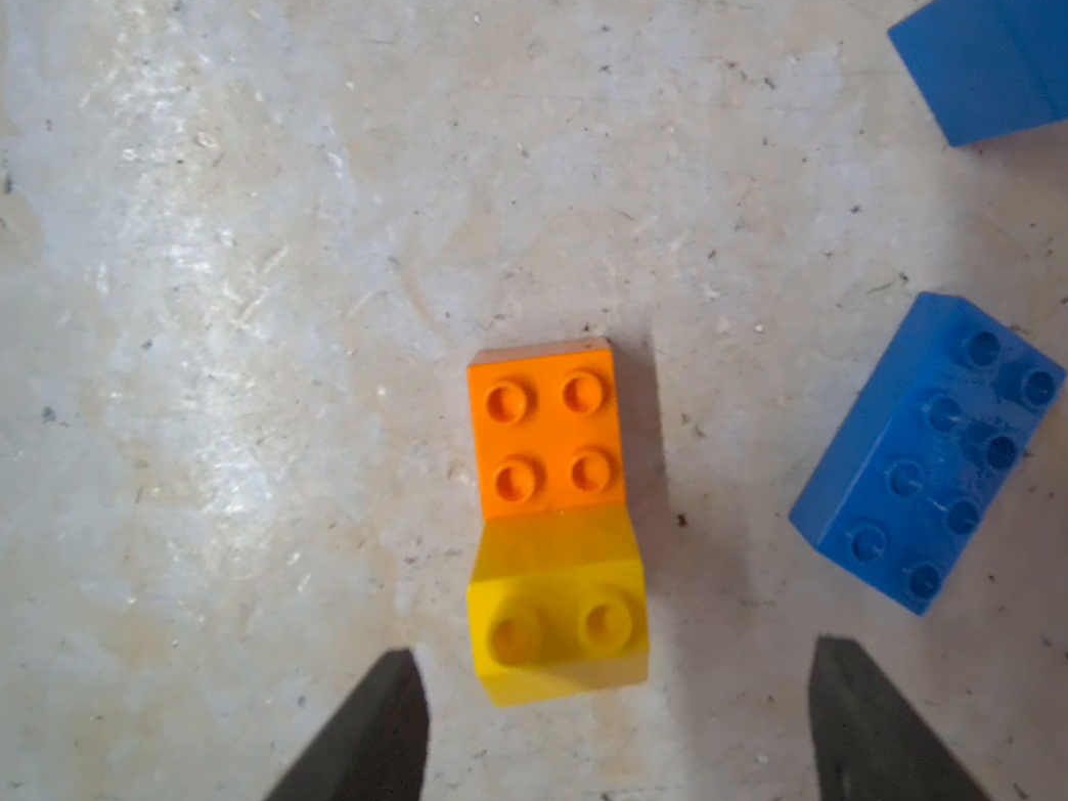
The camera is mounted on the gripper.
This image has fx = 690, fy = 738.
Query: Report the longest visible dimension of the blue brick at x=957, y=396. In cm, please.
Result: 6.3 centimetres
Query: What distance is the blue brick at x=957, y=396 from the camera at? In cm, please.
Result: 16.0 centimetres
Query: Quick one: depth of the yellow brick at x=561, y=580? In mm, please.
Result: 128 millimetres
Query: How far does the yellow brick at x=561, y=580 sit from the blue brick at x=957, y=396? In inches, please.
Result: 3.9 inches
